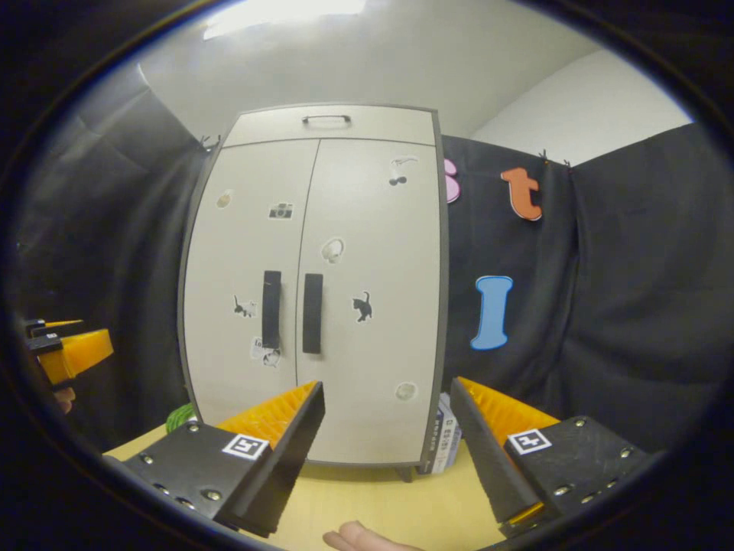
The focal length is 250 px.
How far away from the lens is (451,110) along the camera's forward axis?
1.940 m

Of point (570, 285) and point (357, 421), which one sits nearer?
point (357, 421)

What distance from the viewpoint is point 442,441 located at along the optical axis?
472mm

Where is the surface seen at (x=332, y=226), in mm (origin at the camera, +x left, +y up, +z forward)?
(63, 103, 440)

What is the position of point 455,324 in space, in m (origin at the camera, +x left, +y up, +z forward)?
(-0.343, -0.218, 0.892)

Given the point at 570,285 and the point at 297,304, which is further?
the point at 570,285

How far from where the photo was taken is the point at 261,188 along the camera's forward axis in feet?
1.469

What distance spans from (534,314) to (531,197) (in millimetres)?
595

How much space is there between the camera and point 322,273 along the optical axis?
0.430m

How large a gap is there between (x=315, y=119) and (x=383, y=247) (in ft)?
1.342

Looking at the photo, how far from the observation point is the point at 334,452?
0.404 meters

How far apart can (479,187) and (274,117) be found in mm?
857

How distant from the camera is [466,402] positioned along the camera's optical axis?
112mm

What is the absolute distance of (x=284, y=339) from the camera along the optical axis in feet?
1.388

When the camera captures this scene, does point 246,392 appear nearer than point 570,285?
Yes

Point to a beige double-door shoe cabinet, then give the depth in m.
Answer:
(368,229), 0.440 m

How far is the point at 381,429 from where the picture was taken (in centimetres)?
41.2

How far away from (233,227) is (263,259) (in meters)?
0.108
